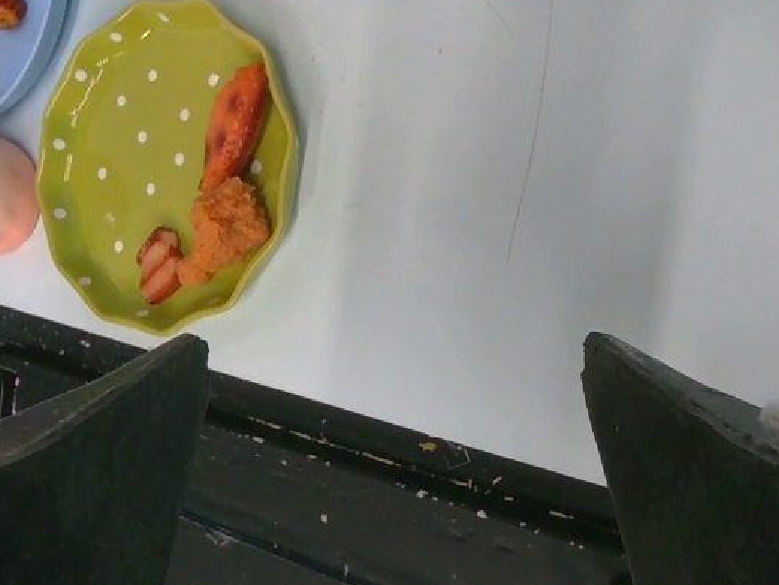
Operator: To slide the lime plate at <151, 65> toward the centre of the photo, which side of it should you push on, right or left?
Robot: left
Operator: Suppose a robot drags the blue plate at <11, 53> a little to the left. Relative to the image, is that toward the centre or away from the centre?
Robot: away from the centre
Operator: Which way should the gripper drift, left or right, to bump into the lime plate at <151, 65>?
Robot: left
